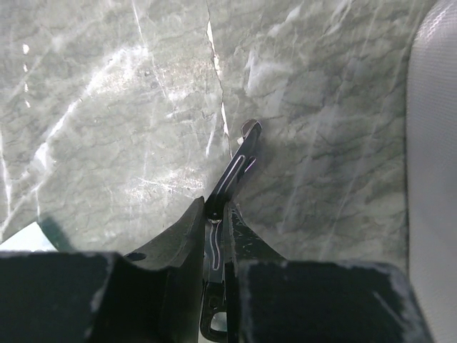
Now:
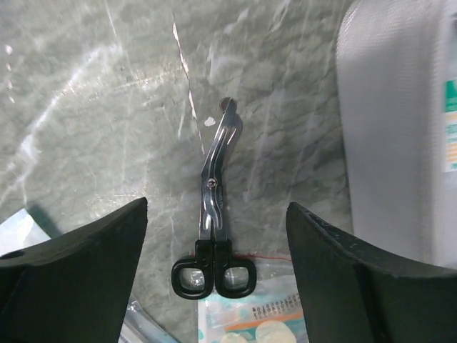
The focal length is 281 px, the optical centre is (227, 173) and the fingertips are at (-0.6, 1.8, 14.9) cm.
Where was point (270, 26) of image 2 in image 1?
[327, 27]
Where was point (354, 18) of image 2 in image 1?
[442, 20]
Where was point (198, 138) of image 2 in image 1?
[229, 157]
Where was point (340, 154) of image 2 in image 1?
[400, 187]
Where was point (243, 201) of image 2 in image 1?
[276, 233]
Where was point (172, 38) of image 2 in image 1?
[206, 40]
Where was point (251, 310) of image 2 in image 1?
out of view
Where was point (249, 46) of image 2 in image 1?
[298, 51]
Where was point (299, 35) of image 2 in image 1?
[362, 39]
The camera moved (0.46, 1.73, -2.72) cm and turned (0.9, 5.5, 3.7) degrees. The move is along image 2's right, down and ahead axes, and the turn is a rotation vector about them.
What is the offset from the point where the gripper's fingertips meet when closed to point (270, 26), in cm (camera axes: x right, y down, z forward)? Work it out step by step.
Same point in image 1: (327, 27)
Lens distortion: small
Without the rotation = (327, 27) rotated by (-0.9, -5.5, -3.7) degrees = (288, 31)
Disparity in x = 288 - 270 = 18 px
Pixels from centre = 288 - 227 = 61 px
Depth = (focal length * move right - pixels from centre * move ahead) / disparity = (281 * 0.46 - 61 * (-2.72)) / 18 = (129.26 - (-165.92)) / 18 = 295.18 / 18 = 16.4 cm
Right of the camera ~ 2.6 cm
Down from the camera ~ -8.7 cm
Offset = (right, down, depth) - fingertips = (2.6, -8.7, 16.4) - (-0.6, 1.8, 14.9) = (3.2, -10.5, 1.5) cm
Would closing now pinch that exact spot? no
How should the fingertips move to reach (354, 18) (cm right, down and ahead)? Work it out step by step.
Same point in image 1: (442, 20)
Lens distortion: small
Without the rotation = (442, 20) rotated by (-0.9, -5.5, -3.7) degrees = (391, 23)
Disparity in x = 391 - 354 = 37 px
Pixels from centre = 391 - 227 = 164 px
Depth = (focal length * move right - pixels from centre * move ahead) / disparity = (281 * 0.46 - 164 * (-2.72)) / 37 = (129.26 - (-446.08)) / 37 = 575.34 / 37 = 15.5 cm
Right of the camera ~ 7.1 cm
Down from the camera ~ -8.7 cm
Offset = (right, down, depth) - fingertips = (7.1, -8.7, 15.5) - (-0.6, 1.8, 14.9) = (7.7, -10.5, 0.6) cm
Would closing now pinch that exact spot? no
